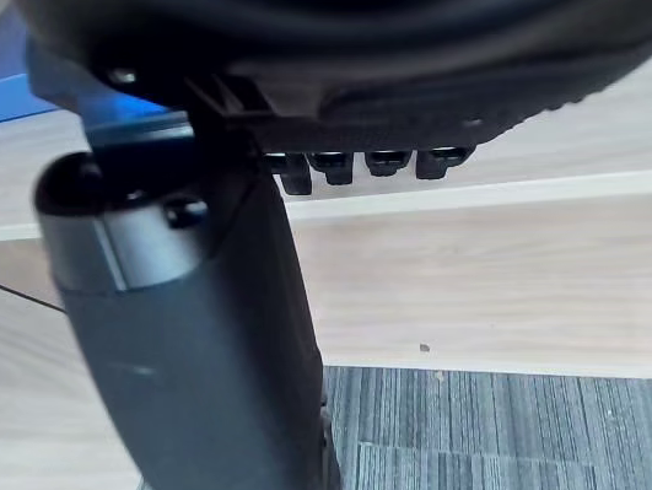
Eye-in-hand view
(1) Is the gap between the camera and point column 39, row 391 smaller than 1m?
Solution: yes
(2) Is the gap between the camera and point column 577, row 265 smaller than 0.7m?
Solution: yes
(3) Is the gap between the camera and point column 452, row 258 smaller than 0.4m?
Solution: no
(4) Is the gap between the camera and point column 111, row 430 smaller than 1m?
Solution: yes
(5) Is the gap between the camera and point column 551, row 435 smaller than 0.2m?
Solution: no
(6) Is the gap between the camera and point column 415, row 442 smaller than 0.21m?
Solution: no
